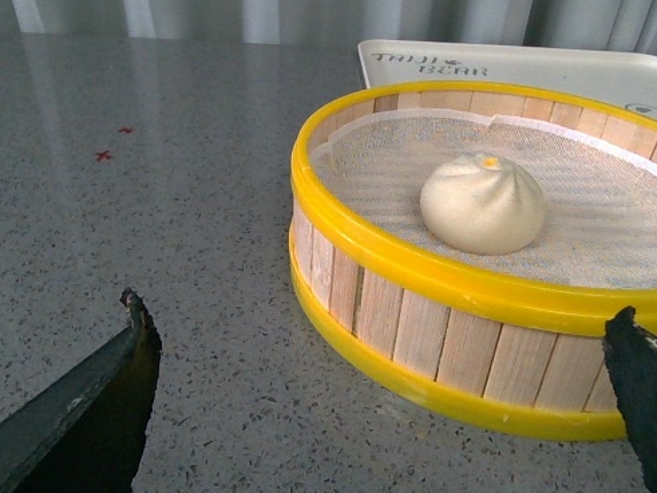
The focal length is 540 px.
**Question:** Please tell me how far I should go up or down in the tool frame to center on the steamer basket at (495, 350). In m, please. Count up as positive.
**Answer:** -0.061

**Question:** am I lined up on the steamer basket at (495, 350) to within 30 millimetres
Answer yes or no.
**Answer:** No.

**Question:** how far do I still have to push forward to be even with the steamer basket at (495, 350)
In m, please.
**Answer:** 0.061

